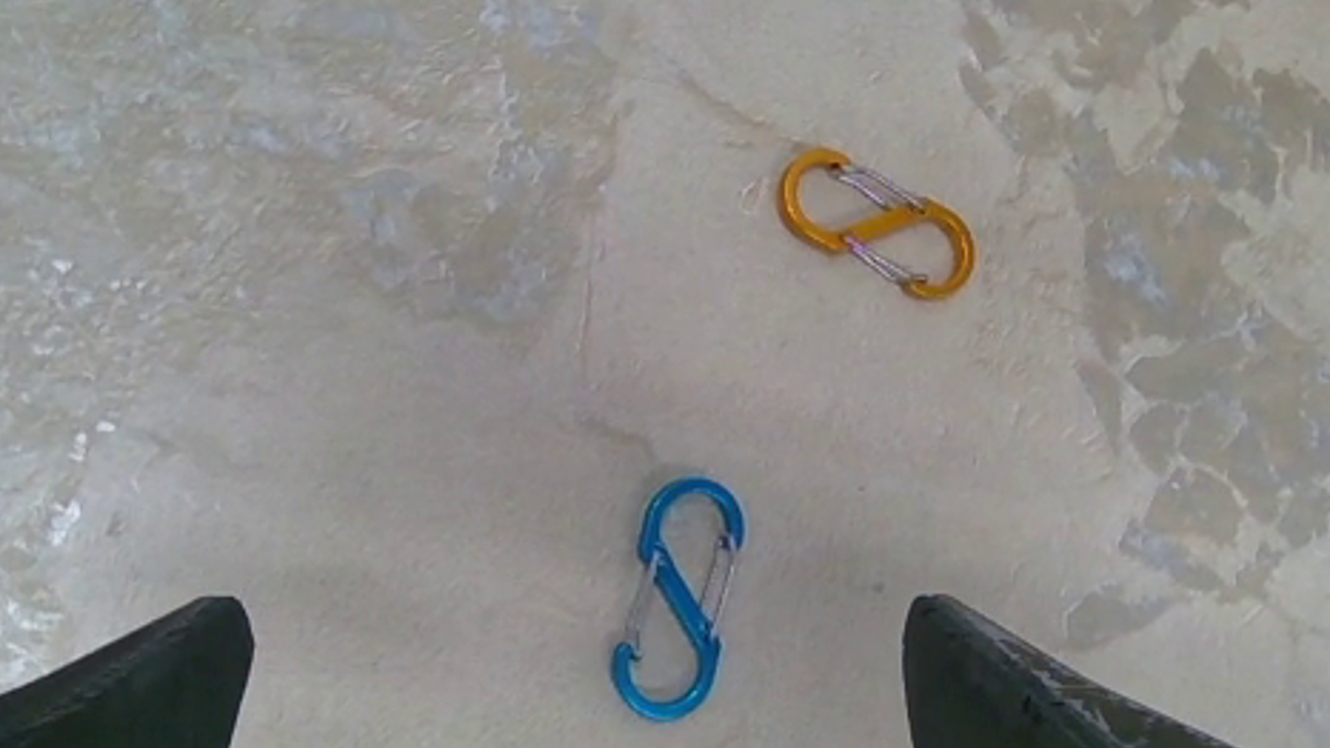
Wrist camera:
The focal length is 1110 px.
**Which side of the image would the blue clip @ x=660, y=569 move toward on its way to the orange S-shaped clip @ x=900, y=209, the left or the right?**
right

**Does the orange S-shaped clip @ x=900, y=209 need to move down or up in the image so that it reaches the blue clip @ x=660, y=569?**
down

